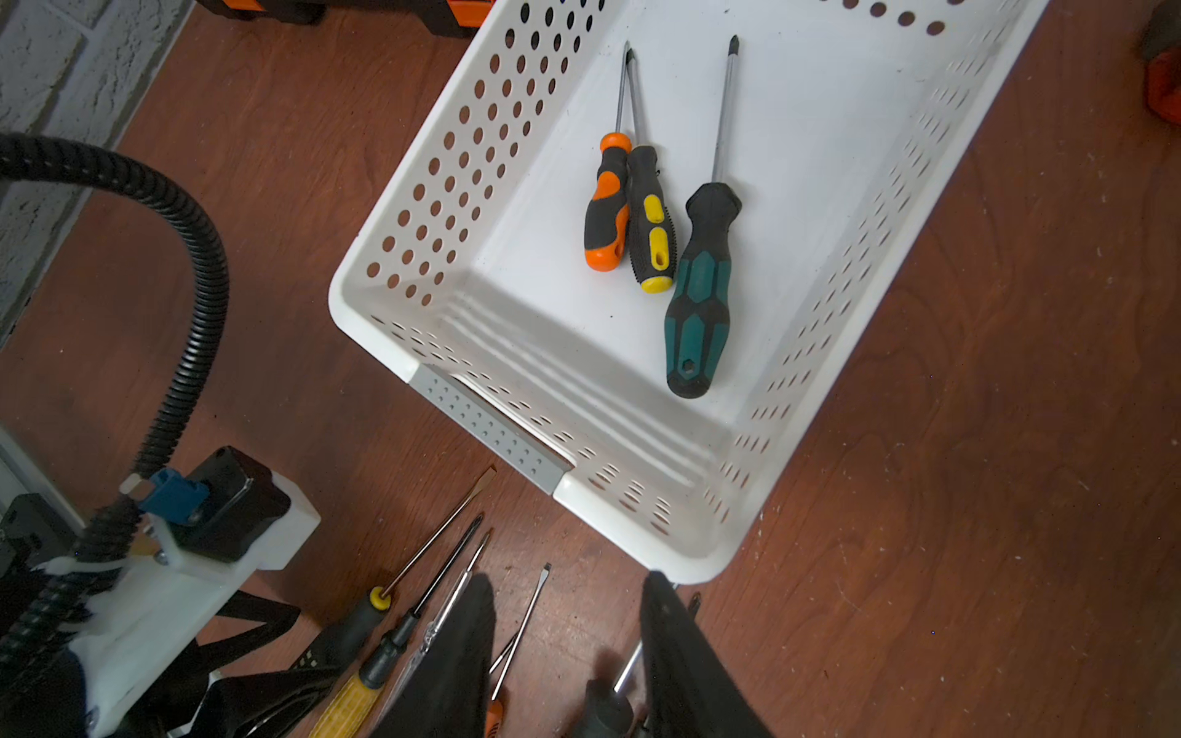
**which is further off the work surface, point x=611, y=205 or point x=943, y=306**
It's point x=611, y=205.

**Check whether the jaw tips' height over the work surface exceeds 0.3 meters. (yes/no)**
No

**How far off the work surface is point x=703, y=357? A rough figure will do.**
Its height is 0.03 meters.

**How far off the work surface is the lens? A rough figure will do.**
It's 0.25 meters up.

